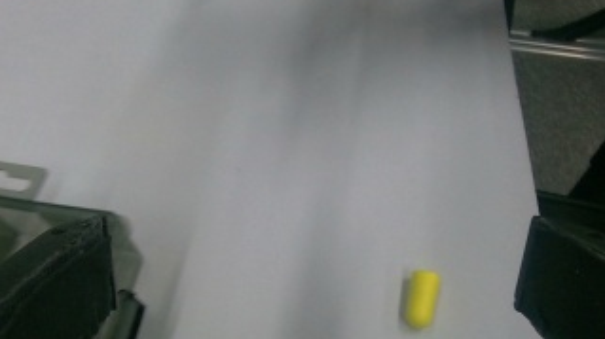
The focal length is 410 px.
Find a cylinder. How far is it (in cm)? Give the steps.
Position in the image: (421, 296)
Endpoints: (421, 271), (421, 328)
Size in the image = 328 - 271 = 57 px
True size ~ 2.4 cm
Depth = focal length * true size / size in the image = 410 * 2.4 / 57 = 17.3 cm
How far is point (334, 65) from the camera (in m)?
0.262
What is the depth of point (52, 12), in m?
0.284
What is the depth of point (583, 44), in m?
1.334
